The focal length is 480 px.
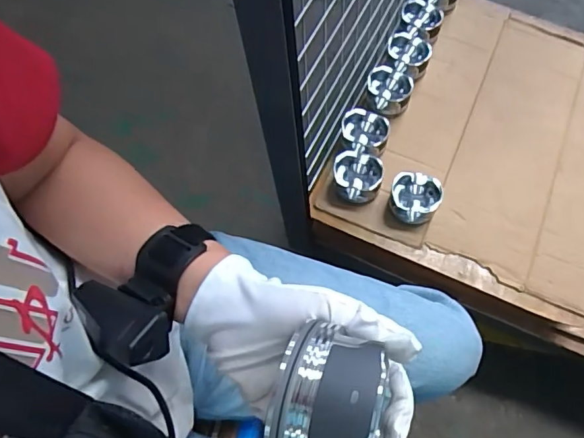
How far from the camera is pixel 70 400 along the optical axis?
0.880 ft

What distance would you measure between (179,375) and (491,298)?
55.2 cm

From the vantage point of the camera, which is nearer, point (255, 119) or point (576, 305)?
point (576, 305)

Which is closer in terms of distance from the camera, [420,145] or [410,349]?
[410,349]

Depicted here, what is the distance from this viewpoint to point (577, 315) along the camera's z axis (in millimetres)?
739

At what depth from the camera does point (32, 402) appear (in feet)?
0.814

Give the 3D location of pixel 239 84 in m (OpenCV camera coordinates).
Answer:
(-0.127, -0.352, 1.288)

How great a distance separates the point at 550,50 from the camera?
3.169 feet

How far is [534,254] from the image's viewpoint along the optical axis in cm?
78.7

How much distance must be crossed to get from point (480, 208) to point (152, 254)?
66.2 cm

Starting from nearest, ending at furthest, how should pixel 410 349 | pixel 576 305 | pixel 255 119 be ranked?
pixel 410 349
pixel 576 305
pixel 255 119

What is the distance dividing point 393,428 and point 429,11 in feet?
3.047

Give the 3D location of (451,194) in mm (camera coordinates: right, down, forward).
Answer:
(294, -46, 850)

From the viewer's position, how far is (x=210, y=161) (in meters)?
1.446

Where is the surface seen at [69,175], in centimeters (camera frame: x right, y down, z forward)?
(-15.6, -3.2, 37.6)

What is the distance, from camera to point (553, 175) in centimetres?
85.1

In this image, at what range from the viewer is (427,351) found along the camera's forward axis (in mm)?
516

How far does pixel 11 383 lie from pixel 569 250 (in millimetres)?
811

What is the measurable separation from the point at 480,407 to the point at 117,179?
874 millimetres

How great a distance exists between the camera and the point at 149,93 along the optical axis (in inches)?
54.55

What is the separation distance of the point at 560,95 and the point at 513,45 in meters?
0.152

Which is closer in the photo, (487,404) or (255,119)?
(487,404)

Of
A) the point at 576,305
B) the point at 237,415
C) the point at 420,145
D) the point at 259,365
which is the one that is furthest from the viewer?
the point at 420,145
